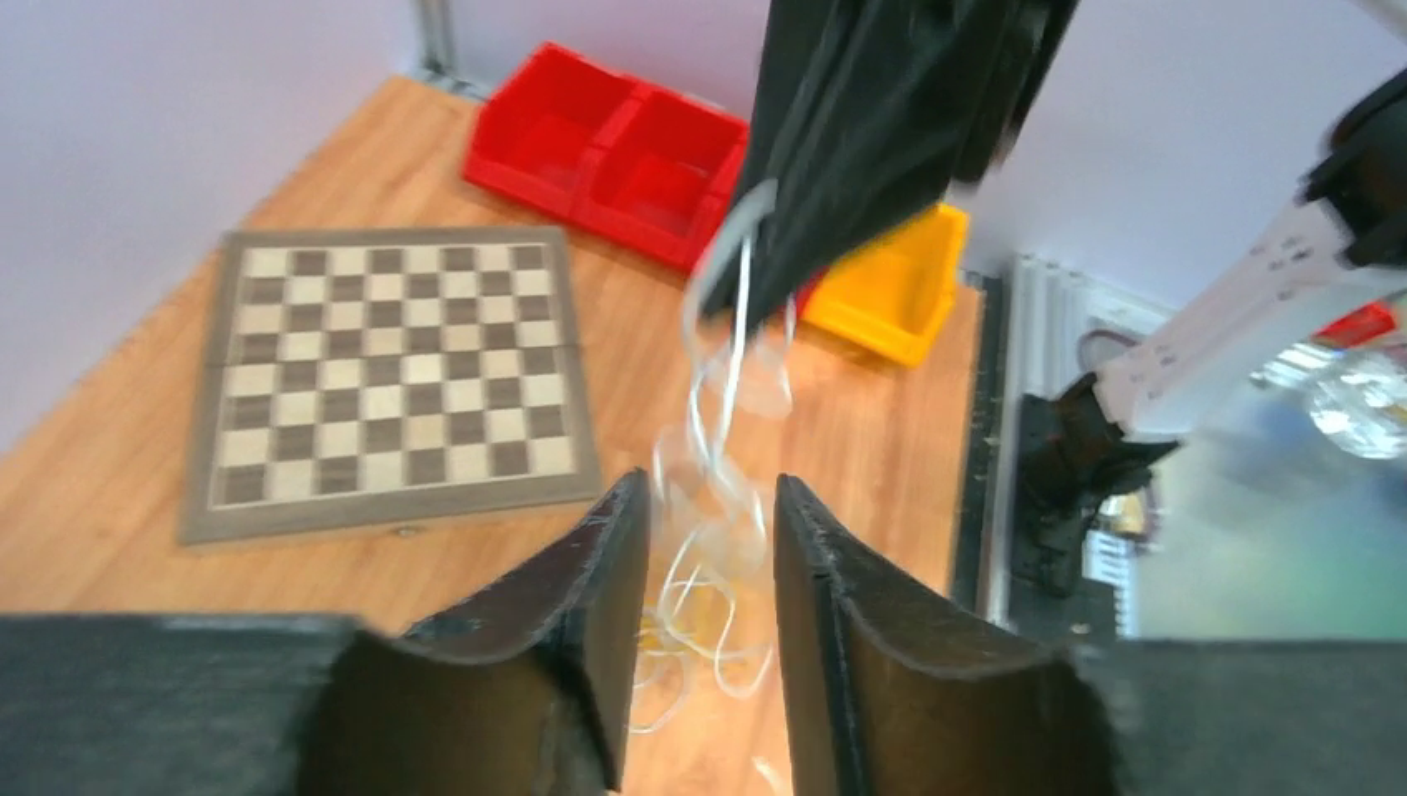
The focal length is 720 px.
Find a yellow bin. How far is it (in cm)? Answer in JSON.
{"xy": [886, 291], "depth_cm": 77.1}
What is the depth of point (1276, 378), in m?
0.823
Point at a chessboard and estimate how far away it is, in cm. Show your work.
Position in the image: (394, 415)
Edge pixels: (202, 389), (581, 365)
Span in pixels = √((581 − 202)² + (389 − 365)²) = 380 px
True span ≈ 28.6 cm
Distance from the camera = focal length × true span / span in pixels = 720 × 28.6 / 380 = 54.2 cm
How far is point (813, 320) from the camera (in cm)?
69.2
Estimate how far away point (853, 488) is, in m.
0.636
